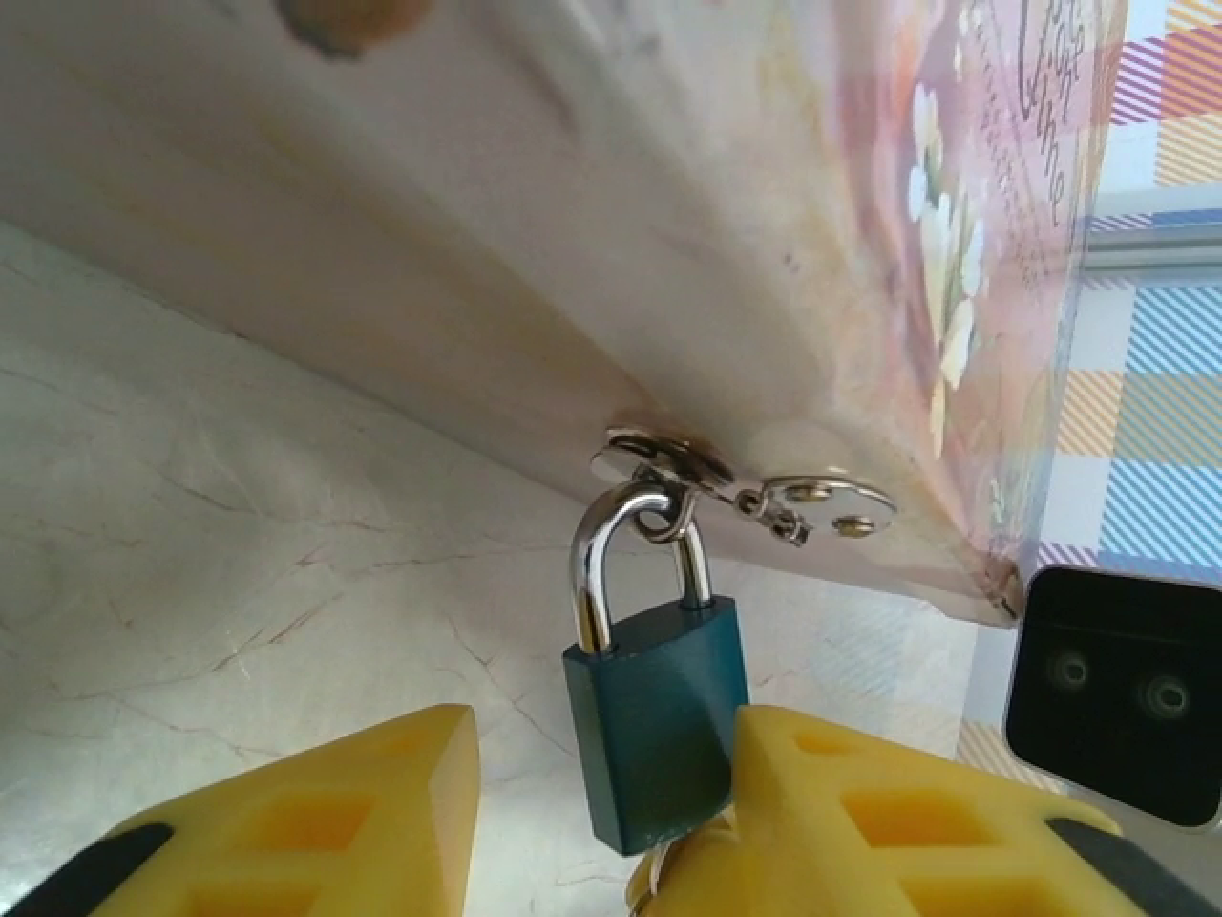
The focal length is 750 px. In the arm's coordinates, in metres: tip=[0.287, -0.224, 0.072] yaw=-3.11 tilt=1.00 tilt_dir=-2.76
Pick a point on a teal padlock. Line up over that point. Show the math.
Teal padlock: pixel (655, 717)
Spot straight below the gripper: (606, 744)
Error right in the picture: about 0.002 m
Error up in the picture: about 0.004 m
Picture right, in the arm's axes = (cos(yaw), sin(yaw)) = (cos(-3.11), sin(-3.11)) = (-1.000, -0.032)
Picture up, in the arm's axes = (-sin(yaw), cos(yaw)) = (0.032, -1.000)
Move = error right * picture right + error up * picture up = 0.002 * (-1.000, -0.032) + 0.004 * (0.032, -1.000) = (-0.002, -0.004) m
Target = tip + move = (0.287, -0.224) + (-0.002, -0.004) = (0.285, -0.228) m
Distance to move = sqrt((-0.002)^2 + (-0.004)^2) = 0.004 m
Lined up to begin with (within 0.02 m)? 0.004 < 0.02, so yes
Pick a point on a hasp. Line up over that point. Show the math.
Hasp: pixel (661, 459)
Spot straight below the gripper: (606, 744)
Error right in the picture: about 0.006 m
Error up in the picture: about 0.035 m
Picture right, in the arm's axes = (cos(yaw), sin(yaw)) = (cos(-3.11), sin(-3.11)) = (-1.000, -0.032)
Picture up, in the arm's axes = (-sin(yaw), cos(yaw)) = (0.032, -1.000)
Move = error right * picture right + error up * picture up = 0.006 * (-1.000, -0.032) + 0.035 * (0.032, -1.000) = (-0.005, -0.035) m
Target = tip + move = (0.287, -0.224) + (-0.005, -0.035) = (0.282, -0.259) m
Distance to move = sqrt((-0.005)^2 + (-0.035)^2) = 0.035 m
Lined up to begin with (within 0.02 m)? 0.035 >= 0.02, so no
